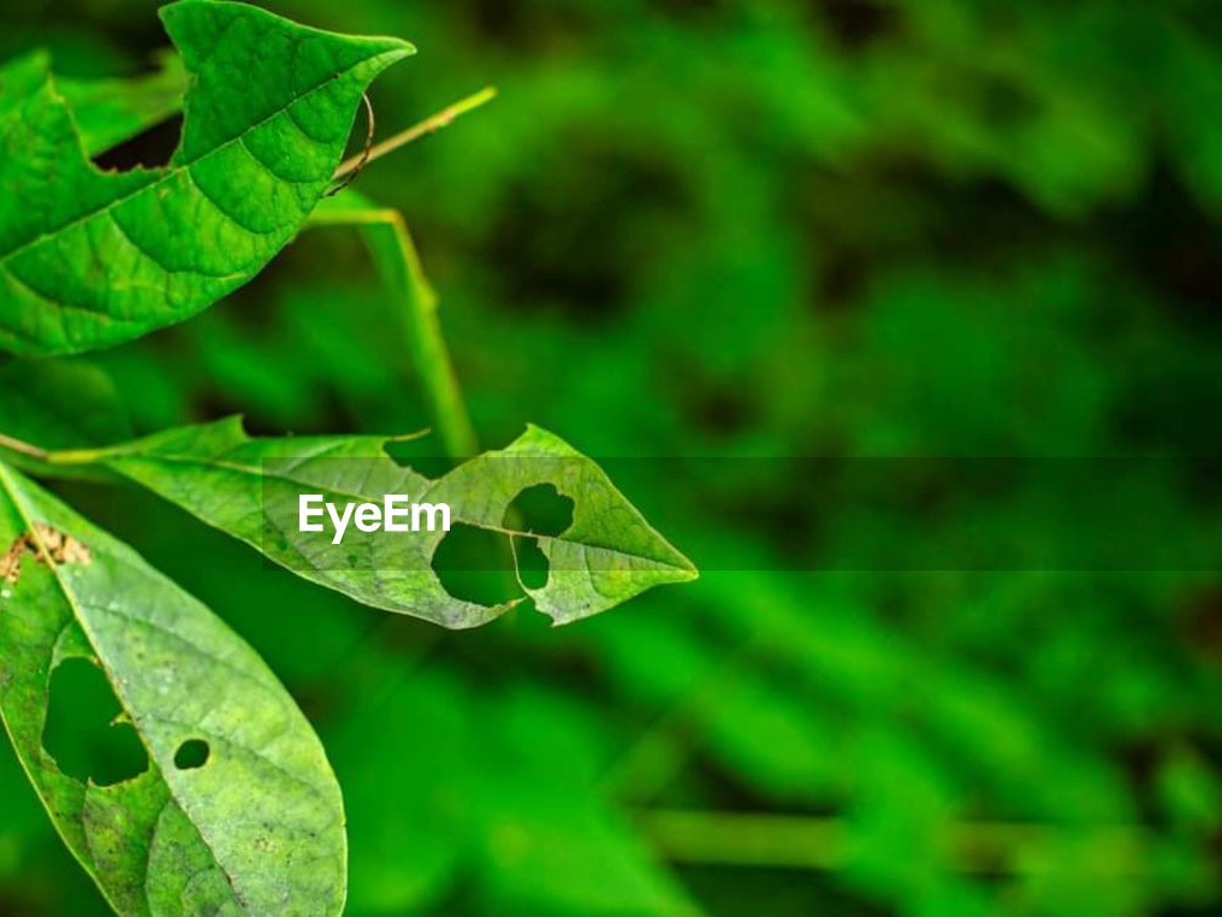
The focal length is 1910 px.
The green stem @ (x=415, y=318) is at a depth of 0.307 m.
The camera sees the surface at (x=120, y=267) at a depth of 0.247 m.
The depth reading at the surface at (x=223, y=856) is 0.227 m.
